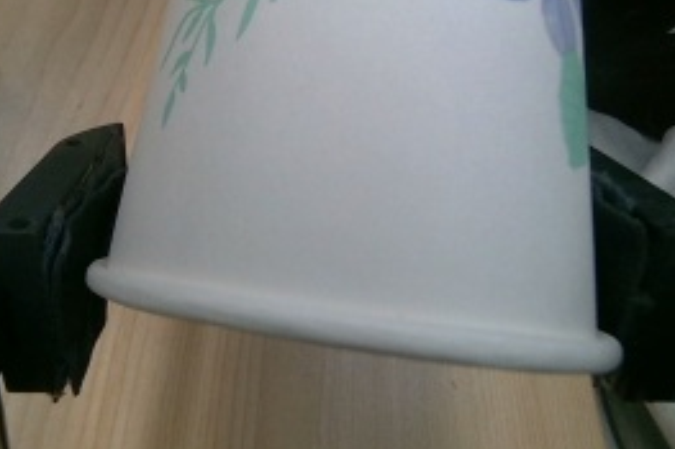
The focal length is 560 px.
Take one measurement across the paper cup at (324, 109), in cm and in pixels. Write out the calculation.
Real span ≈ 5.7 cm
Opposite edges: (147, 109), (583, 109)
Span in the image = 583 - 147 = 436 px
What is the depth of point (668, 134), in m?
0.30
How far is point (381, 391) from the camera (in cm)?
19.6
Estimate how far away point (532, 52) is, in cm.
6.7
